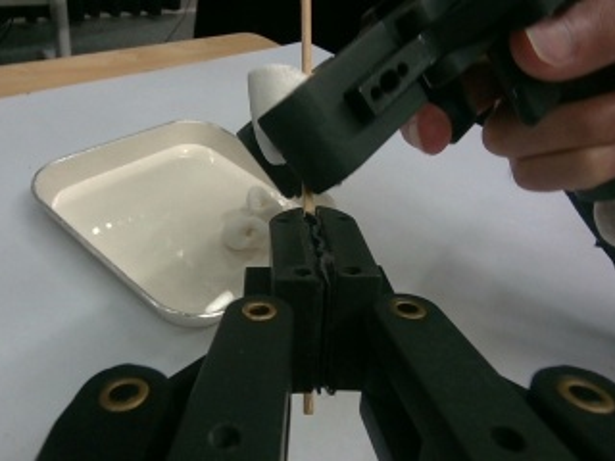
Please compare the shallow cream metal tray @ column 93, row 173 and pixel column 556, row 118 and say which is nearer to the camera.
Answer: pixel column 556, row 118
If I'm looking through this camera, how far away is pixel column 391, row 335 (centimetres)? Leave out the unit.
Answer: 6.8
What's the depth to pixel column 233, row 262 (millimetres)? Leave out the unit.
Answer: 248
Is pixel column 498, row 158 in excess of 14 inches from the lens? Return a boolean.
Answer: True
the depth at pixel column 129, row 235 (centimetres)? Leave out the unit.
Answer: 24.0
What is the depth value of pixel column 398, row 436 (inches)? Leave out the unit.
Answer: 2.6
